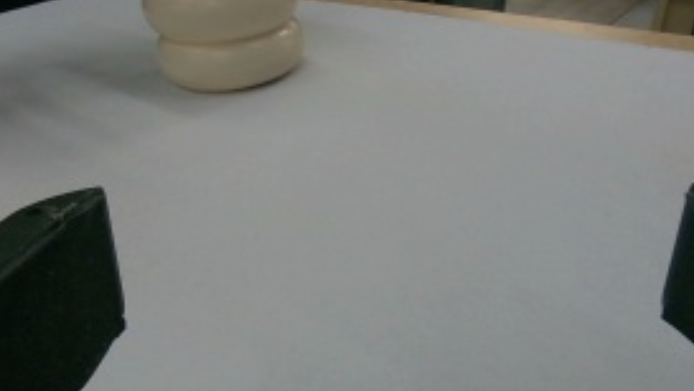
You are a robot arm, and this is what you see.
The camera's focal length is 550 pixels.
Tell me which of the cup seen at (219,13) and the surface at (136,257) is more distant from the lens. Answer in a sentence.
Looking at the cup seen at (219,13) and the surface at (136,257), the one further back is the cup seen at (219,13).
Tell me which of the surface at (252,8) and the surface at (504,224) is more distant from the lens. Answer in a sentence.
Looking at the surface at (252,8) and the surface at (504,224), the one further back is the surface at (252,8).
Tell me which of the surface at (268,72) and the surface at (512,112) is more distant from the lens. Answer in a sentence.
Looking at the surface at (268,72) and the surface at (512,112), the one further back is the surface at (268,72).
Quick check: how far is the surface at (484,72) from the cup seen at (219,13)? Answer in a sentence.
distance from the surface at (484,72) to the cup seen at (219,13) is roughly 173 mm
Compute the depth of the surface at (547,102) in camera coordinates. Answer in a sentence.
From the lens, the surface at (547,102) is about 321 mm away.
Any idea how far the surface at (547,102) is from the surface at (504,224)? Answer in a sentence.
The actual distance between the surface at (547,102) and the surface at (504,224) is close to 125 mm.
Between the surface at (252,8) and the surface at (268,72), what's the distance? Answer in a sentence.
The direct distance between the surface at (252,8) and the surface at (268,72) works out to 41 mm.
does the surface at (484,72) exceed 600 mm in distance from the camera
No.
